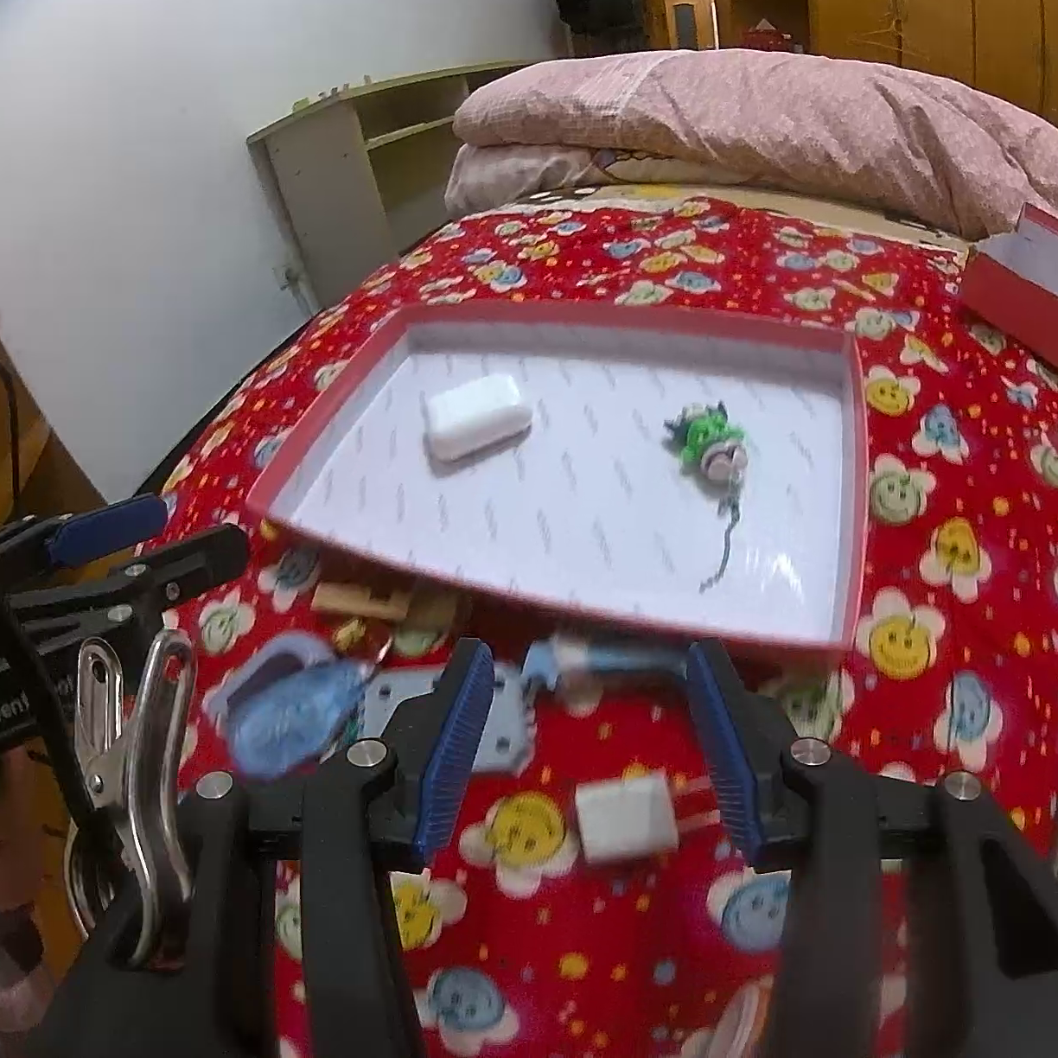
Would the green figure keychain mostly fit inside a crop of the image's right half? yes
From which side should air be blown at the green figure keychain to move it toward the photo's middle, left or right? right
